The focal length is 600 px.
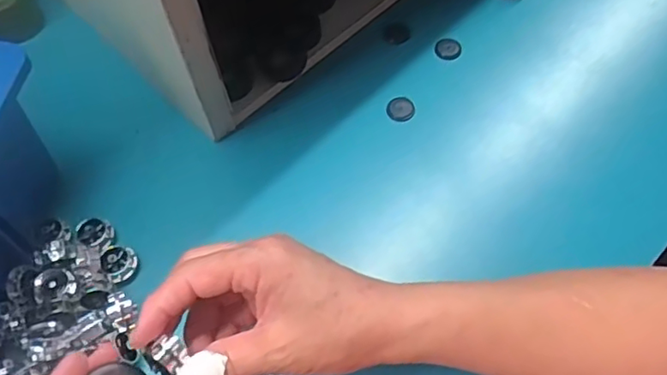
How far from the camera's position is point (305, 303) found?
0.963 feet

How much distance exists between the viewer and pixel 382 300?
30.5 centimetres

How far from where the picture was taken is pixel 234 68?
0.48m

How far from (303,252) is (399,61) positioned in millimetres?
264

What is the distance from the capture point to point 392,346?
302 mm

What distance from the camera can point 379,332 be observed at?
301 millimetres

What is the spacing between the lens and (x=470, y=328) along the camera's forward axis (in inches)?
12.15

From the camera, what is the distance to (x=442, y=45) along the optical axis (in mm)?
510

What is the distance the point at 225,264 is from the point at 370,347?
84 millimetres

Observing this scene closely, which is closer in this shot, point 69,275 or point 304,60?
point 69,275

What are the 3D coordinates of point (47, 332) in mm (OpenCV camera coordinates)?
(-170, 86, 356)

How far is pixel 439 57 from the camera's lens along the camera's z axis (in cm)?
50.9

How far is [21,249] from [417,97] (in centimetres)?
32.3

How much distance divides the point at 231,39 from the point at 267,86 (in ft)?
0.18

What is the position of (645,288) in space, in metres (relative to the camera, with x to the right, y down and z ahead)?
(0.167, 0.054, 0.321)

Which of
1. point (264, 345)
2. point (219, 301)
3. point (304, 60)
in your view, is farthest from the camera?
point (304, 60)

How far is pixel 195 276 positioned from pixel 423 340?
0.390ft

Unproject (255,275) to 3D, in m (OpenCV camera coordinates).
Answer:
(-0.039, 0.044, 0.298)

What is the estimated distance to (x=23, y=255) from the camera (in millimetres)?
382

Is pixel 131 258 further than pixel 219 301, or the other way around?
pixel 131 258

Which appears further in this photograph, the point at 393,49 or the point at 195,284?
the point at 393,49

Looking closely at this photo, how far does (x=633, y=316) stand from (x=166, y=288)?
0.24m

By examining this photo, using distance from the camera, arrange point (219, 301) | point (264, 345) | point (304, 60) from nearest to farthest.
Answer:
point (264, 345)
point (219, 301)
point (304, 60)
